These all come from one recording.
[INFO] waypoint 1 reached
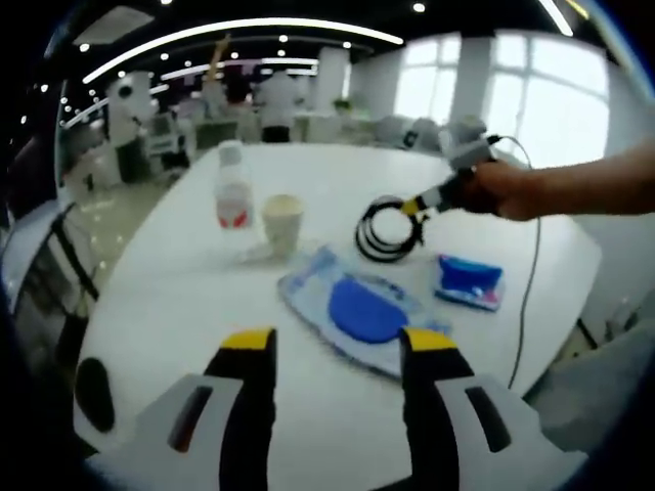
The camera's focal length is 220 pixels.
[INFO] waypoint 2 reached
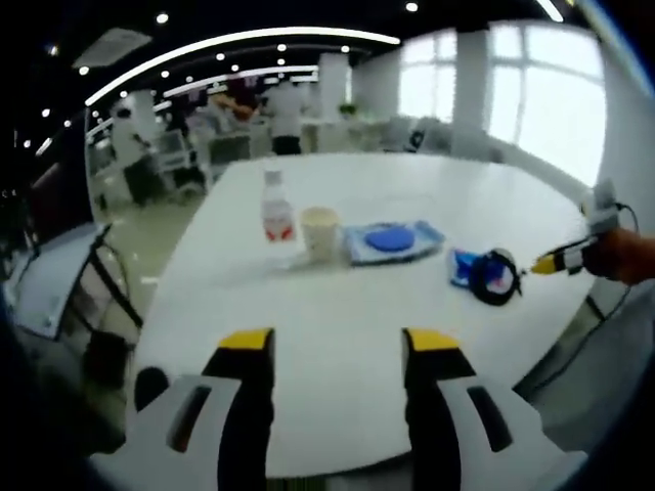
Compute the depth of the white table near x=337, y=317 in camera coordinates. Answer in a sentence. The depth at the white table near x=337, y=317 is 11.7 inches.
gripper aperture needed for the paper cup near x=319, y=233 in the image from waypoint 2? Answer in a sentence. The paper cup near x=319, y=233 in the image from waypoint 2 measures 2.1 inches across.
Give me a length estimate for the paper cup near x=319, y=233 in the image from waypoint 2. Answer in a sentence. Judging from the image, the paper cup near x=319, y=233 in the image from waypoint 2 is about 3.9 inches long.
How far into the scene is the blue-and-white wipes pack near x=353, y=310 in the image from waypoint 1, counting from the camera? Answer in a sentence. Seen from the camera, the blue-and-white wipes pack near x=353, y=310 in the image from waypoint 1 lies at a depth of 10.1 inches.
